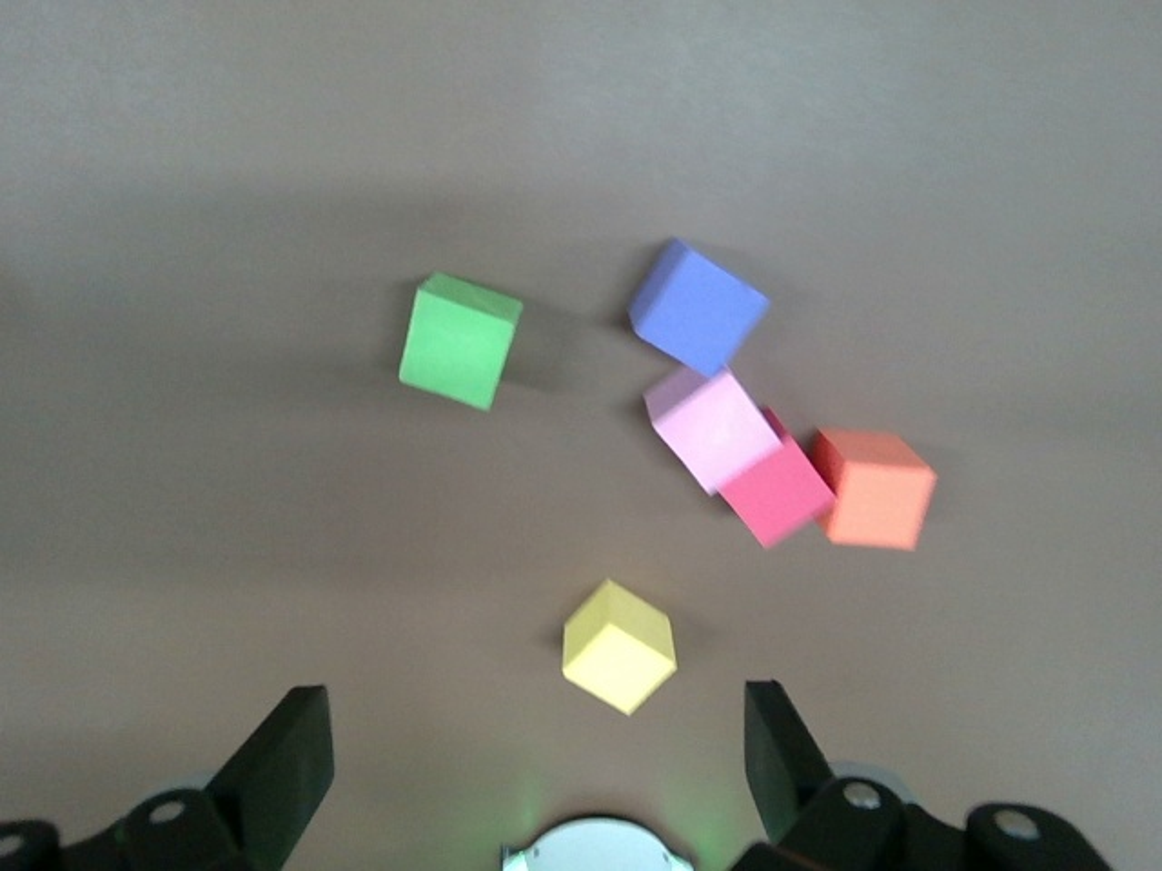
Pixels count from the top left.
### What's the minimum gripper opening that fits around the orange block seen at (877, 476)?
around 6.7 cm

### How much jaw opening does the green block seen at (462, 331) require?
around 6.0 cm

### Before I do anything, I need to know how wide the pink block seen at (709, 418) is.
around 5.9 cm

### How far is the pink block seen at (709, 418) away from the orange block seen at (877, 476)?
around 12.3 cm

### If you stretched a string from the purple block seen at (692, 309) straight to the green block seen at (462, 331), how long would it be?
around 13.9 cm

